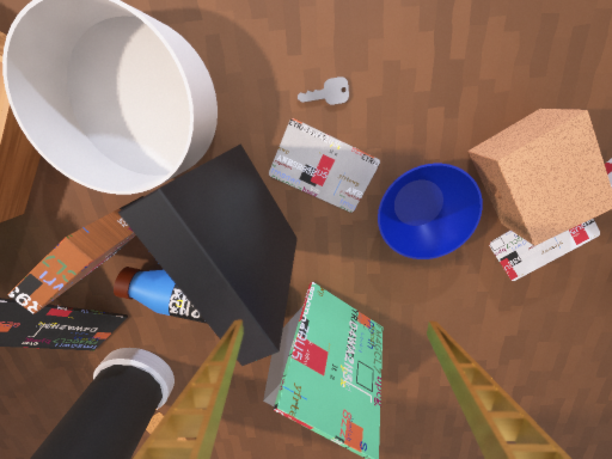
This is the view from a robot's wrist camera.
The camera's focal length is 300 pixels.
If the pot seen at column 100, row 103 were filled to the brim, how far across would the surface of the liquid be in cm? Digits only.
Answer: 12.2
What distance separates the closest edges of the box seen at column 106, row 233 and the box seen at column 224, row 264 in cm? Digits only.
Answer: 8.1
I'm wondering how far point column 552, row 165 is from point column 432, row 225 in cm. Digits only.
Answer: 9.7
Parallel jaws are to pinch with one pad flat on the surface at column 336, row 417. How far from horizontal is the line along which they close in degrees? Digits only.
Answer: 18
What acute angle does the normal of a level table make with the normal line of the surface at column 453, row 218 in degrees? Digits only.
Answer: 54
